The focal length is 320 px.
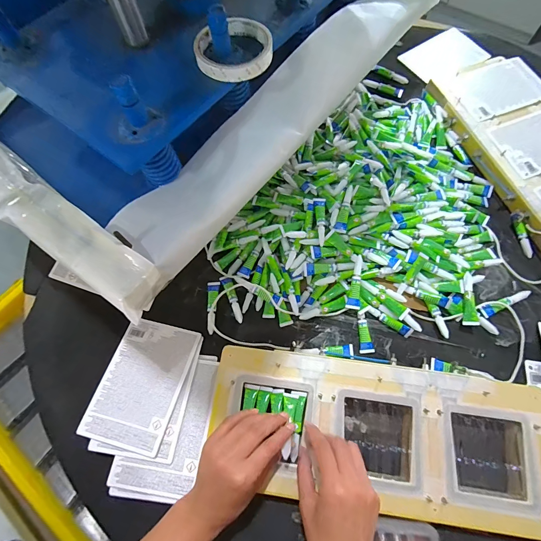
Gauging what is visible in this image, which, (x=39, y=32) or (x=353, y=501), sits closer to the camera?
(x=353, y=501)

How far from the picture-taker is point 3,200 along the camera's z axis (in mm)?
401

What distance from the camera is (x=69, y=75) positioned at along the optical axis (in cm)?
37.5

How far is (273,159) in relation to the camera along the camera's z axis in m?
0.420

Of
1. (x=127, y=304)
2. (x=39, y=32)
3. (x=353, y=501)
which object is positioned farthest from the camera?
(x=39, y=32)

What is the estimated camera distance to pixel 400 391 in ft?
1.375

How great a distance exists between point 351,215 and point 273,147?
0.574 ft

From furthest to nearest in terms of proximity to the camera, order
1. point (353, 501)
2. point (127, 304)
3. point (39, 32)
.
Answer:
point (39, 32) > point (127, 304) > point (353, 501)

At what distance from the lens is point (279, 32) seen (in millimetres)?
401

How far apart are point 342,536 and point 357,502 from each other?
0.032 metres

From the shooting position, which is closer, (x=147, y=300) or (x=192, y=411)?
(x=147, y=300)

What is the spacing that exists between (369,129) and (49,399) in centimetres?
67.6

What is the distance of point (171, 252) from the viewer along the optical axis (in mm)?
370

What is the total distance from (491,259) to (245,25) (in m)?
0.488

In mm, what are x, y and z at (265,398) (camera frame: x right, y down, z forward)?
(-7, 172, 427)

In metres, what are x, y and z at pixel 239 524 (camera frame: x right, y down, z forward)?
(-0.040, 0.324, 0.407)

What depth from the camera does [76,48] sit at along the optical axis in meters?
0.396

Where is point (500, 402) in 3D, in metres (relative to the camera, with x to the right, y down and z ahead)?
(0.296, 0.171, 0.412)

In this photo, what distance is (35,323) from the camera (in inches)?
19.80

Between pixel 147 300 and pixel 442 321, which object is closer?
pixel 147 300

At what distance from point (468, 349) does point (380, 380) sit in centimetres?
15.8

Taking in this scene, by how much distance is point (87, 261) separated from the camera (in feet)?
1.187

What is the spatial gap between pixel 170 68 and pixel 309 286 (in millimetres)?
344
